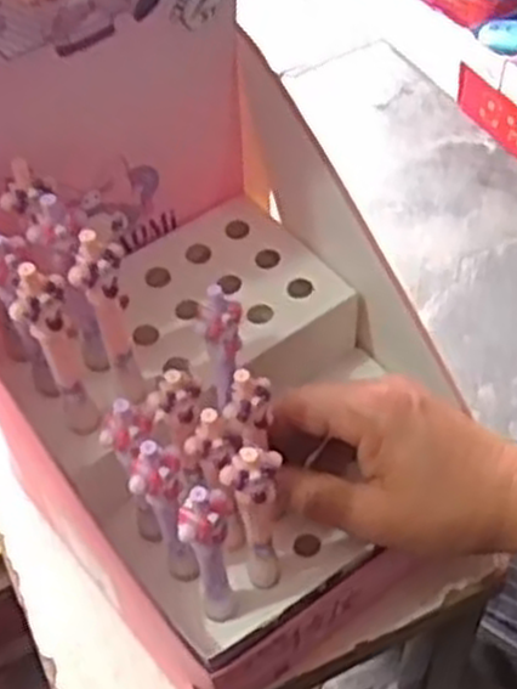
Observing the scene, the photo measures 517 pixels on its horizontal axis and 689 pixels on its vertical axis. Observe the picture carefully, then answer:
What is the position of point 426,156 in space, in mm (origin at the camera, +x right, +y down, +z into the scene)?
(225, -249, 1287)

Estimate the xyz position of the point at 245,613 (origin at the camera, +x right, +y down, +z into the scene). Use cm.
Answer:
(-0.5, 11.8, 41.9)

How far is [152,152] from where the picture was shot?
1.536ft

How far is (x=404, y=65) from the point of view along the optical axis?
1.36 m

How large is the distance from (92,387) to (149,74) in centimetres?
13.9

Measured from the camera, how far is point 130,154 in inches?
18.10

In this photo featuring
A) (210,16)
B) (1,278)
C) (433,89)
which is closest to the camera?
(1,278)

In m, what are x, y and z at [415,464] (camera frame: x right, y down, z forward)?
(0.065, 0.050, 0.393)

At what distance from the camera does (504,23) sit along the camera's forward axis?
1208 mm

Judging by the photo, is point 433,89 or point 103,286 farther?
point 433,89

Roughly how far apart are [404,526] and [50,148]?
8.58 inches

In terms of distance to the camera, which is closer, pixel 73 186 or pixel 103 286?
pixel 103 286

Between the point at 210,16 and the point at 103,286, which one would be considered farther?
the point at 210,16

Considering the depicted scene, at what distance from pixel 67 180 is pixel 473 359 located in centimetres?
73.8

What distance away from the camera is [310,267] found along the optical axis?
0.49m

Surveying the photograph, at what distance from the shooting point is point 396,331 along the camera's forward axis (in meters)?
0.48

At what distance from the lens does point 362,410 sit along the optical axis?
0.40 m

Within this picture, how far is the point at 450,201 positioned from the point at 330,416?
0.90 metres

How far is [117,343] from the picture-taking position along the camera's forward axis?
0.42 m

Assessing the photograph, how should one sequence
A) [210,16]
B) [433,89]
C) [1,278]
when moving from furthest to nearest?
[433,89]
[210,16]
[1,278]

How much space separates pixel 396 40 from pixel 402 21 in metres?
0.03

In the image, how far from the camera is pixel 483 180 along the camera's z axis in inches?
49.55

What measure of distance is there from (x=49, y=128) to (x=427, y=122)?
99.0 centimetres
